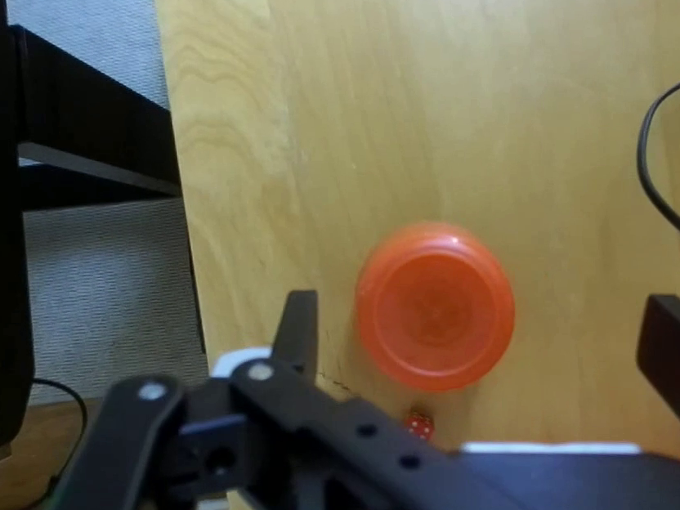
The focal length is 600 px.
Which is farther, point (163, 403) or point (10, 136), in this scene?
point (10, 136)

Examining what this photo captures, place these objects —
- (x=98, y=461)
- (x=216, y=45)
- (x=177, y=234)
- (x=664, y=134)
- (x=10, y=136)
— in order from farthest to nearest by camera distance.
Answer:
(x=177, y=234)
(x=10, y=136)
(x=216, y=45)
(x=664, y=134)
(x=98, y=461)

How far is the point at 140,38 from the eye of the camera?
118.6 centimetres

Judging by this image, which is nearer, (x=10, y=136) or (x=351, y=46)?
(x=351, y=46)

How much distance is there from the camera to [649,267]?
31.9 cm

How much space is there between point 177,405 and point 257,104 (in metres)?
0.266

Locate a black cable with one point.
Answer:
(641,146)

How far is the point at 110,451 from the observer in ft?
0.306

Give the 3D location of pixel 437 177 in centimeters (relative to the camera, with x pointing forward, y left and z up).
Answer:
(33.3, -5.5, 4.3)

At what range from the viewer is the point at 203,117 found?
0.349 metres

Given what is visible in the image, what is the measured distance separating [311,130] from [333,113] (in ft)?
0.052

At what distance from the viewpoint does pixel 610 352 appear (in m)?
0.323

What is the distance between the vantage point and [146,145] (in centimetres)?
74.2

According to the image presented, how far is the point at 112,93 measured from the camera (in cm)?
66.8

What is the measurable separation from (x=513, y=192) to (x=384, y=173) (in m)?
0.072

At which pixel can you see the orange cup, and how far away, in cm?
[435, 308], 21.5 cm

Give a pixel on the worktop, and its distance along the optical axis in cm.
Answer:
(493, 120), 32.8 cm

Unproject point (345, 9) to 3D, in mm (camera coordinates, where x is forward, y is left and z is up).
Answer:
(338, -3, 139)

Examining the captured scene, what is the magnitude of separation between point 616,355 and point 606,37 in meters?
0.173

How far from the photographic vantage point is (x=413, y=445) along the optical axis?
0.088 metres
